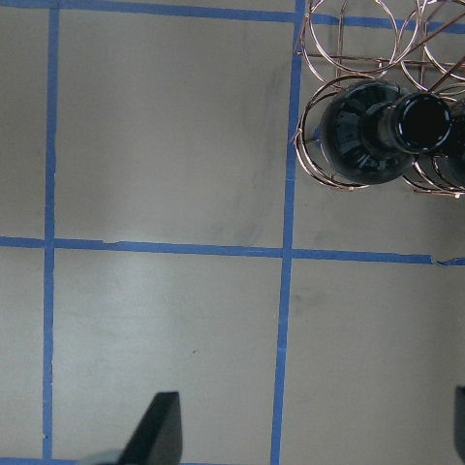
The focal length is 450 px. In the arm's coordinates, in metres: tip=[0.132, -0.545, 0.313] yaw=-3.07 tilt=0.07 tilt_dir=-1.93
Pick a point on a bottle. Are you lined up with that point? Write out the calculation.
Bottle: at (377, 125)
Spot straight below the gripper: (284, 280)
Offset right in the picture ≈ 0.046 m
Offset up in the picture ≈ 0.116 m
Picture right, in the arm's axes = (cos(yaw), sin(yaw)) = (cos(-3.07), sin(-3.07)) = (-0.997, -0.072)
Picture up, in the arm's axes = (-sin(yaw), cos(yaw)) = (0.072, -0.997)
Move = offset right · picture right + offset up · picture up = 0.046 · (-0.997, -0.072) + 0.116 · (0.072, -0.997) = (-0.038, -0.119) m
Target = tip + move = (0.132, -0.545) + (-0.038, -0.119) = (0.094, -0.664) m
Length of the move = √((-0.038)² + (-0.119)²) = 0.125 m
Lined up (within 0.02 m)? 0.125 ≥ 0.02, so no
